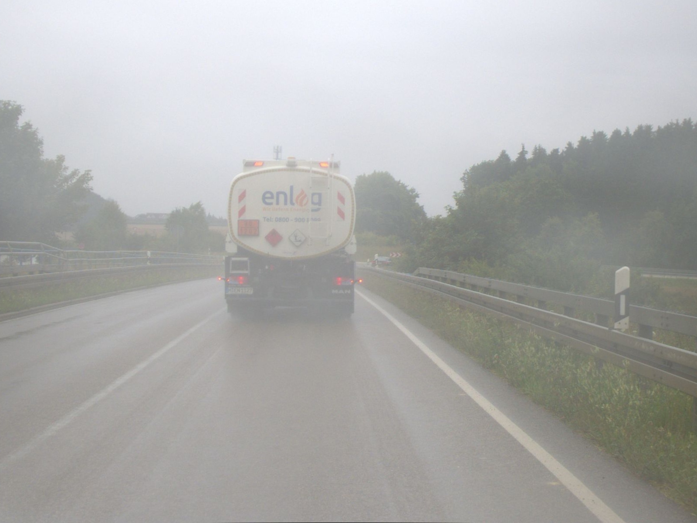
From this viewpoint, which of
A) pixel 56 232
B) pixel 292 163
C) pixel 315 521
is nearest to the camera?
pixel 315 521

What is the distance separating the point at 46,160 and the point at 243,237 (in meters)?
35.2

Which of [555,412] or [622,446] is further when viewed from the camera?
[555,412]

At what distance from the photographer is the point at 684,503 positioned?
855 centimetres

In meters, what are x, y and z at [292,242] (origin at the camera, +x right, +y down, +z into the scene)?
(-1.03, -0.35, 27.32)

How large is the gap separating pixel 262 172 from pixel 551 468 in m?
18.1

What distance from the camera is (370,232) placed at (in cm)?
2750

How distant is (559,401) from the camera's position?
13.4 m

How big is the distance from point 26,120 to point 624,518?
54850mm

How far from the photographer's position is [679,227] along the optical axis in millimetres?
13275

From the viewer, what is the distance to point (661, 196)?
13187 millimetres

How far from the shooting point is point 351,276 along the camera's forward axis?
2696cm

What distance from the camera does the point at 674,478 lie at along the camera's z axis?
30.2 feet

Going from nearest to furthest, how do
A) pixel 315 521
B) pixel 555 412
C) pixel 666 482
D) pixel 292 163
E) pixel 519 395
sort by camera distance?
1. pixel 315 521
2. pixel 666 482
3. pixel 555 412
4. pixel 519 395
5. pixel 292 163

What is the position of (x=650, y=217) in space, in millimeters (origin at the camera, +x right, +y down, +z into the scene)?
(2676, -390, 13267)

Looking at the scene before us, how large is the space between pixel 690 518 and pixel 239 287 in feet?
63.4

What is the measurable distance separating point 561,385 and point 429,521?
6.49 meters

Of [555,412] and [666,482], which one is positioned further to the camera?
[555,412]

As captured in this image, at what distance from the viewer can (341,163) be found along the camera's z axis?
2741 centimetres

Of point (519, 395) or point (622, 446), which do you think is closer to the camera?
point (622, 446)

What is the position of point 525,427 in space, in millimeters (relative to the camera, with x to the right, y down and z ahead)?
(1430, 1331, 12093)

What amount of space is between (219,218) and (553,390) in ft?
45.4

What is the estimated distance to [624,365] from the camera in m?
13.0
